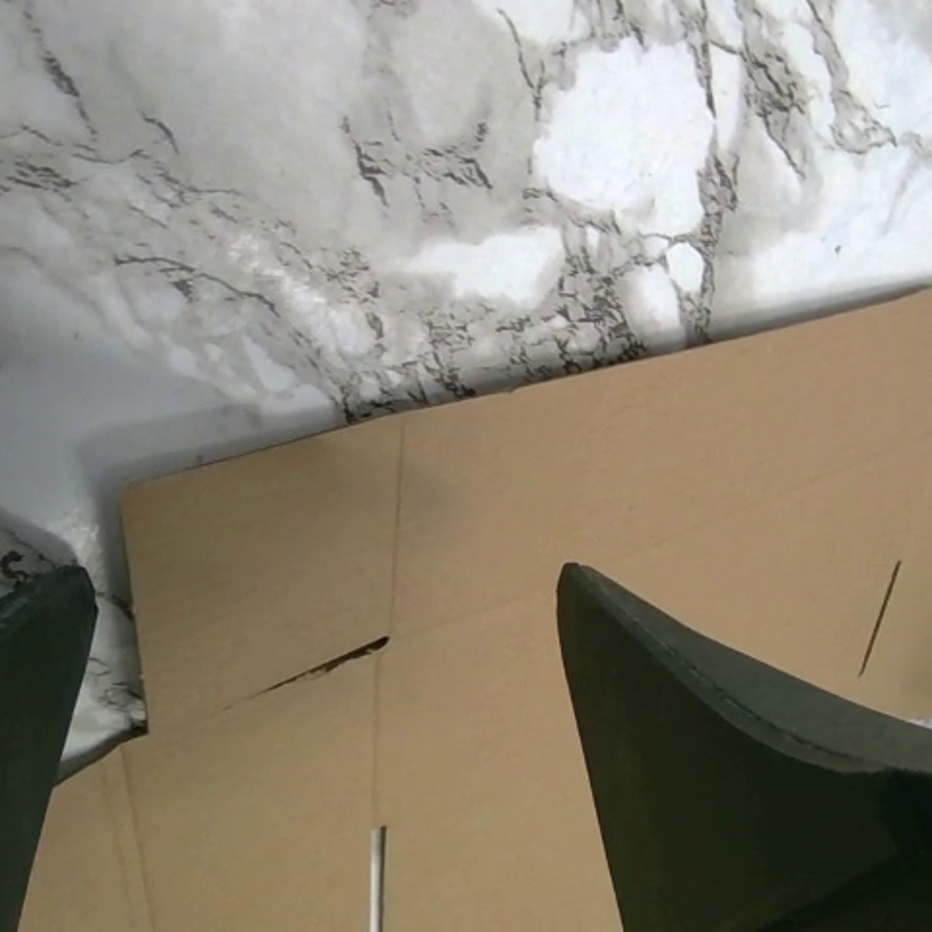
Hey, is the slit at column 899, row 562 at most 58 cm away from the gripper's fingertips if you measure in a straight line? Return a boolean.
true
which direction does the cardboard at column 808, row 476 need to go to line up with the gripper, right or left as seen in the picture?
left
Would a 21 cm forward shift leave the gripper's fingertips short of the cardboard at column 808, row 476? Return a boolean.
false
